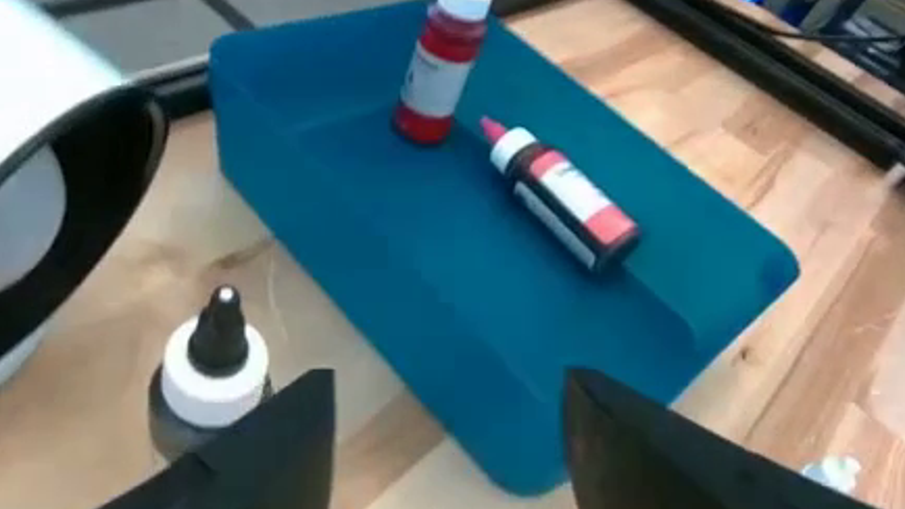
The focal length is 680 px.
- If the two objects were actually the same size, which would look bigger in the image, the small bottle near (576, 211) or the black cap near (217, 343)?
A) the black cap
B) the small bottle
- A
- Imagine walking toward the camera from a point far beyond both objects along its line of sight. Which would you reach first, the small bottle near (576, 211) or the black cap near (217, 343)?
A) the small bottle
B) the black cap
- A
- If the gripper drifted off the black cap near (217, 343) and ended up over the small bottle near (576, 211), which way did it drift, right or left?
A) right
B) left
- A
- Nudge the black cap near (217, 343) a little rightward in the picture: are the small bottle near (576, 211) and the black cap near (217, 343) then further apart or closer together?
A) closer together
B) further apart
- A
